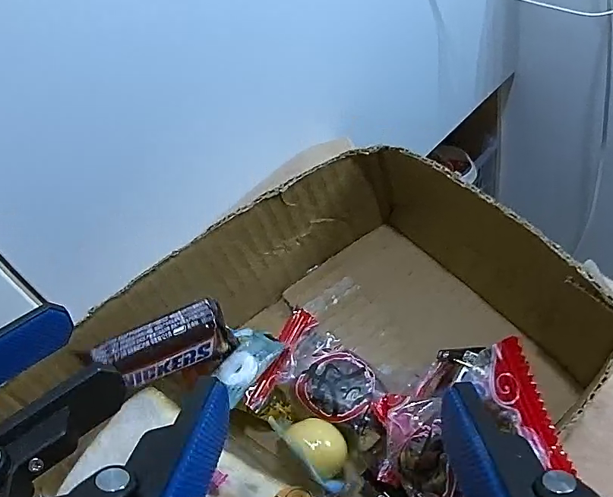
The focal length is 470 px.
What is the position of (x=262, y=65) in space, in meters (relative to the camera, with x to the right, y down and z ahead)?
(-0.032, -0.128, 0.310)

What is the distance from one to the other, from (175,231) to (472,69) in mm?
397

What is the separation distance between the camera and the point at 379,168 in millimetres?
248

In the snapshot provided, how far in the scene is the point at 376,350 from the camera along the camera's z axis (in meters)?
0.225

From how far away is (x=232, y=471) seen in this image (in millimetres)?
166

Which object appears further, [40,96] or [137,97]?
[137,97]

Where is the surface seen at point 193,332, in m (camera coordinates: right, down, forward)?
(-0.050, 0.036, 0.198)

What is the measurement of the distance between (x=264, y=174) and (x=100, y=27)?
173mm

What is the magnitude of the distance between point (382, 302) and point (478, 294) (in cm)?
5.1

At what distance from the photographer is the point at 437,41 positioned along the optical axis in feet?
1.437

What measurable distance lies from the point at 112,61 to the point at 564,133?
1.989 feet

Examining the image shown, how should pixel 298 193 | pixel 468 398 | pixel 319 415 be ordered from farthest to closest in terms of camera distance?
1. pixel 298 193
2. pixel 319 415
3. pixel 468 398

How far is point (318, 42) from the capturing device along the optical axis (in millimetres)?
335

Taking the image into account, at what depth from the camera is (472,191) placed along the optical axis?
0.198 meters

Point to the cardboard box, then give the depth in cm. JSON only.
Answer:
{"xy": [485, 216], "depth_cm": 19.8}

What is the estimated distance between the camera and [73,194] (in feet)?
0.825

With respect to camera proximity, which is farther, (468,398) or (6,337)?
(6,337)

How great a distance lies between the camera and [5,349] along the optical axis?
5.62 inches
